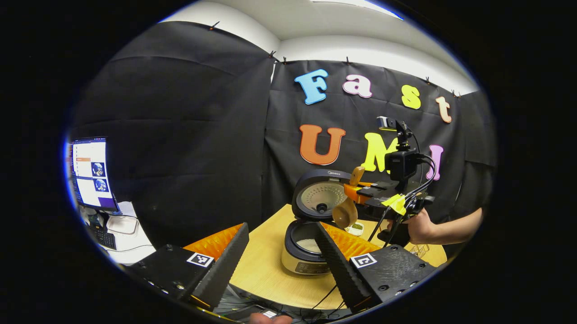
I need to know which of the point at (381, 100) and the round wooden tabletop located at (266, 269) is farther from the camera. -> the point at (381, 100)
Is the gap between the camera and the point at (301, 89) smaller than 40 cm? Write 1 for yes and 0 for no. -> 0
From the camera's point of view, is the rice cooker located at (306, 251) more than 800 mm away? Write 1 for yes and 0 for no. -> 0
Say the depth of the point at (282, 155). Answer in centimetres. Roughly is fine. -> around 99 cm
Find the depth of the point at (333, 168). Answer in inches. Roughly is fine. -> around 36 in
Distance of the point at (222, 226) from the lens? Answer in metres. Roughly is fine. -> around 0.78 m
